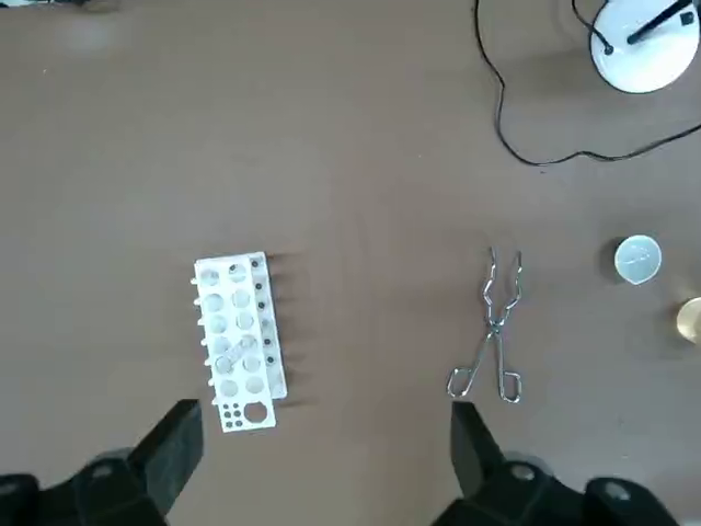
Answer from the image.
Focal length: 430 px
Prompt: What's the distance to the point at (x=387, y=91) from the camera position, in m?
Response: 0.588 m, roughly.

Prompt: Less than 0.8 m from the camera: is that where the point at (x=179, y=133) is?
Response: Yes

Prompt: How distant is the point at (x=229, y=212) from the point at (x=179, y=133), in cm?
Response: 13.0 cm

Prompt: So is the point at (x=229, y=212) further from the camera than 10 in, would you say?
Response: Yes

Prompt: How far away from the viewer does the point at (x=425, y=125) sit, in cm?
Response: Its depth is about 59.3 cm.

